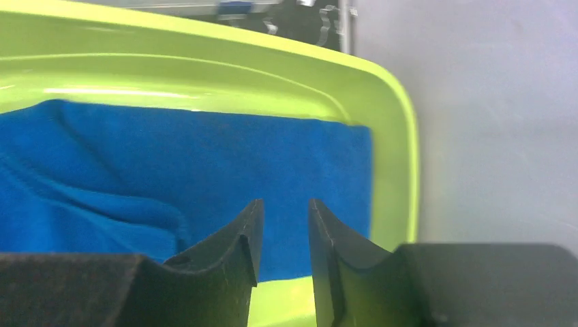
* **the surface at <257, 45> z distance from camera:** 199 millimetres
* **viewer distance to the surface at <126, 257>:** 34 millimetres
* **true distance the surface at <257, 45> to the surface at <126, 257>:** 189 millimetres
